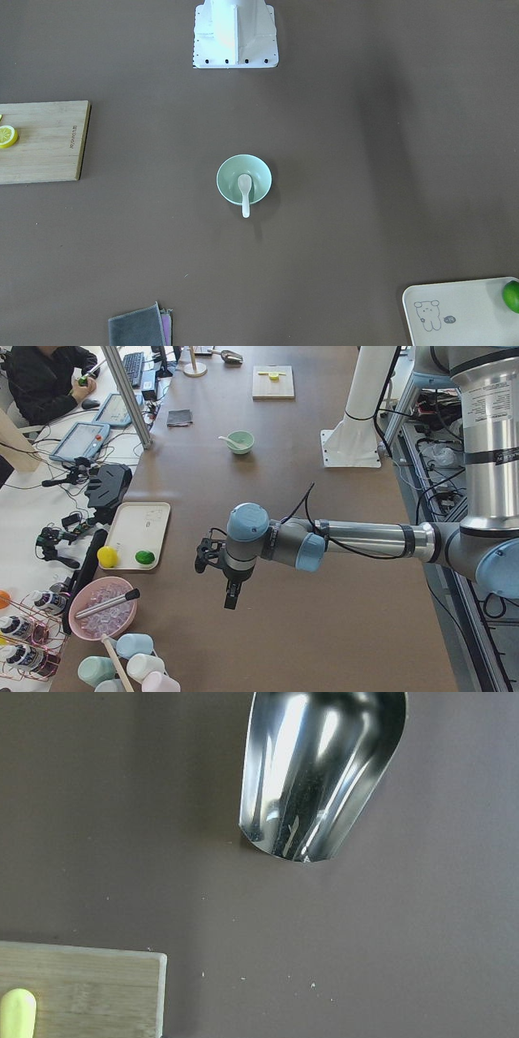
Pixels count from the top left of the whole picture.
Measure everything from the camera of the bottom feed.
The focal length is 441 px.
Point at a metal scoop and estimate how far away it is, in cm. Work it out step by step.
Location: (322, 754)
Edge pixels: (245, 743), (389, 761)
Apparent size = √((389 - 245)² + (761 - 743)²) = 145 px
Actual size ≈ 9.5 cm
Depth = focal length · actual size / apparent size = 441 · 9.5 / 145 = 28.9 cm
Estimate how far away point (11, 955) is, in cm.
29.6
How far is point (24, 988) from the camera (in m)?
0.297
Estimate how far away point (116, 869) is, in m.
0.312
